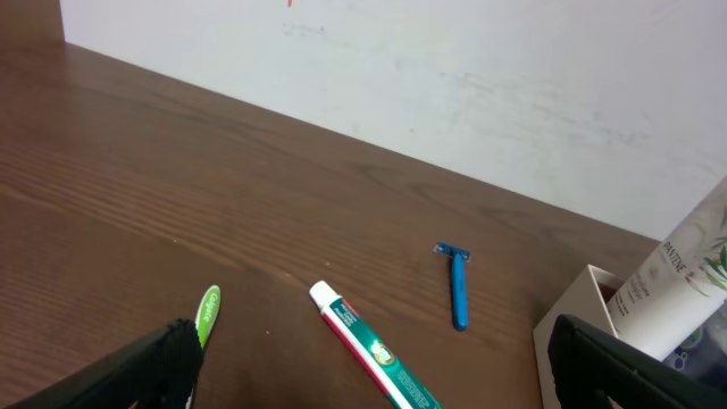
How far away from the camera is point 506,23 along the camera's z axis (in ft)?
1.64

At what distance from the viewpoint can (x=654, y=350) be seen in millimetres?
256

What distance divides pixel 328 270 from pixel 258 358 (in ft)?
0.35

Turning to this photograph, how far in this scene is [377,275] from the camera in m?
0.36

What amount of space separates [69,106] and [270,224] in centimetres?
30.7

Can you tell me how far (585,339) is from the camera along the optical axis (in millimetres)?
74

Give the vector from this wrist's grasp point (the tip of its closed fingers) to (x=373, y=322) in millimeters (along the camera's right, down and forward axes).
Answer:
(6, 64, 215)

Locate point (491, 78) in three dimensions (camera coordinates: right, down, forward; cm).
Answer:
(18.3, -18.6, 54.0)

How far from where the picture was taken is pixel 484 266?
42.3 centimetres

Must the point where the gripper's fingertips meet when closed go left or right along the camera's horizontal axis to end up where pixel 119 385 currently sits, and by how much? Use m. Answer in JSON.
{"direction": "left", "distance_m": 0.045}

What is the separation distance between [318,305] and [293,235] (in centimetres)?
10.0

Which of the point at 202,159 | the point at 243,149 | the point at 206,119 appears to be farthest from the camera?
the point at 206,119

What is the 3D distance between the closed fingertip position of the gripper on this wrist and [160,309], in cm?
22.6

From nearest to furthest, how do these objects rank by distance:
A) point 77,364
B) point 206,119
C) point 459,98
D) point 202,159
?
1. point 77,364
2. point 202,159
3. point 206,119
4. point 459,98

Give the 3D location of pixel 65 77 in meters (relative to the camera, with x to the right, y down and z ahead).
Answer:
(-0.412, -0.175, 0.498)

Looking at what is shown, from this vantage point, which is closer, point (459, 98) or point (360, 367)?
point (360, 367)

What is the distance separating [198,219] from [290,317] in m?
0.14

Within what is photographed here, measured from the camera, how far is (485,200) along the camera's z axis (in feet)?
1.85

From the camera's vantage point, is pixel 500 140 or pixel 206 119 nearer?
pixel 206 119

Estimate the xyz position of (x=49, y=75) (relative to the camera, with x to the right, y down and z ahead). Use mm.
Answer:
(-428, -175, 492)

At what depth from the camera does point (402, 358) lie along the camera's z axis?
289mm

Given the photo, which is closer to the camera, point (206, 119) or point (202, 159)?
point (202, 159)

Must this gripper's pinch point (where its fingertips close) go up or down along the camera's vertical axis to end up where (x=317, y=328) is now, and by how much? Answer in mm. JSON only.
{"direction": "down", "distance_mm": 63}

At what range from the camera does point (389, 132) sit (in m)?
0.60

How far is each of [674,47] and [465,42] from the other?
0.27m

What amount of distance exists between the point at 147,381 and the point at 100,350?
0.20m

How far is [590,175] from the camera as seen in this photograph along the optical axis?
0.59m
